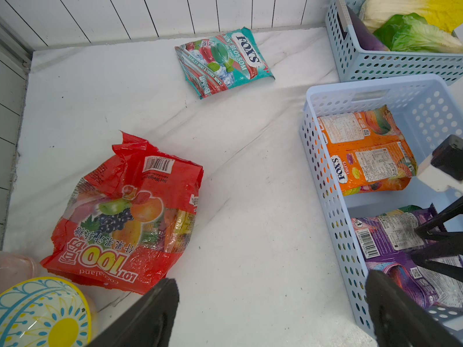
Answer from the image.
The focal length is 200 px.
If the yellow-blue bowl located at (32, 313) were pushed a little toward the right edge of the frame, would it get farther from the centre?
Answer: no
Measured horizontally, which side edge of the photo is a shorter distance from the yellow-blue bowl located at (32, 313): right or left?
Answer: left
A crop window starts centred on the image; to move it farther from the red bag located at (126, 216), should it slide left or right?
Answer: right
